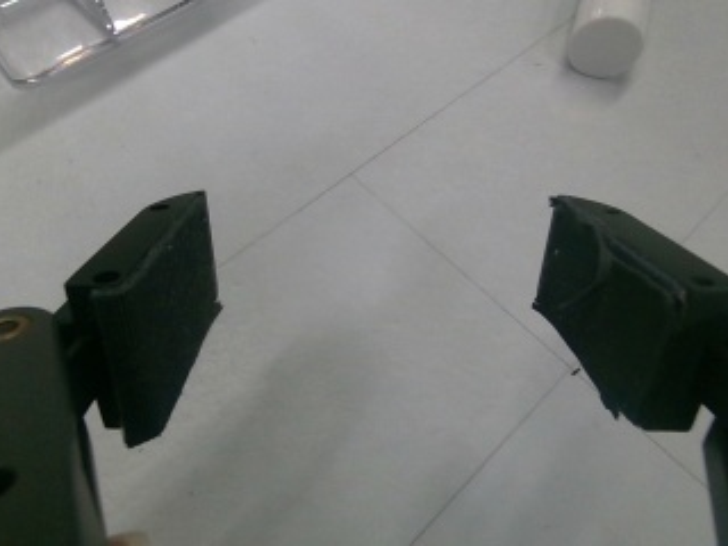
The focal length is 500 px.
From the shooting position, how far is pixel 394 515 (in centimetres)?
12.0

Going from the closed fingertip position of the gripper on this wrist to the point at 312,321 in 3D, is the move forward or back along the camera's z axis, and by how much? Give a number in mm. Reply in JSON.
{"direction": "forward", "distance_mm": 36}

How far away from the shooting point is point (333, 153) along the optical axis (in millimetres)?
175

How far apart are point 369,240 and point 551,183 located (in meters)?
0.067

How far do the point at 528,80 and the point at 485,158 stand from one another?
45 millimetres

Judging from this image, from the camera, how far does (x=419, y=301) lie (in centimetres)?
14.8

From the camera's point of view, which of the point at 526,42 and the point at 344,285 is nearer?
the point at 344,285

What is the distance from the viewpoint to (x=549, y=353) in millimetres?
142

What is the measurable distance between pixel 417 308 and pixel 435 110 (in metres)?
0.083

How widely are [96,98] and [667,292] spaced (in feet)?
0.642

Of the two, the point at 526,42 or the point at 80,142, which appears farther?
the point at 526,42

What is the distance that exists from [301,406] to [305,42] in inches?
5.88

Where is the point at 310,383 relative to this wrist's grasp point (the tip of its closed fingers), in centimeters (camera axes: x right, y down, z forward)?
(-1.5, 3.5, 2.8)

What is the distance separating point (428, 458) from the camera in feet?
0.416

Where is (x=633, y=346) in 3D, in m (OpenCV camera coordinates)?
(0.045, 0.012, 0.083)

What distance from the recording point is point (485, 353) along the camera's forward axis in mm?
141

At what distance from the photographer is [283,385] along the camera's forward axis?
5.31 inches

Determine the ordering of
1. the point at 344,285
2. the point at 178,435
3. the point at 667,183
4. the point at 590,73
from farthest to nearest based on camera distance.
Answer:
the point at 590,73
the point at 667,183
the point at 344,285
the point at 178,435

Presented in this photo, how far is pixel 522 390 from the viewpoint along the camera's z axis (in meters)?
0.136

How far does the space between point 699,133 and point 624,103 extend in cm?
2.8

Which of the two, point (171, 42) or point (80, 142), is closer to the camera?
point (80, 142)

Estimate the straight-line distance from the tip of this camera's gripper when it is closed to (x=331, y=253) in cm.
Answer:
4.9

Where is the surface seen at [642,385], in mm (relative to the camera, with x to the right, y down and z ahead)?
(45, 18, 82)

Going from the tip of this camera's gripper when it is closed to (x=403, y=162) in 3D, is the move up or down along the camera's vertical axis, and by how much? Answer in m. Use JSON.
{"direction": "up", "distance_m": 0.034}

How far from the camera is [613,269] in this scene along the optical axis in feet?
0.284

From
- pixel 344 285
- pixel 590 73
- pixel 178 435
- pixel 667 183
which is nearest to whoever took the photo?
pixel 178 435

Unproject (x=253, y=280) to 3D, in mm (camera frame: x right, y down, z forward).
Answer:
(-34, 2, 150)
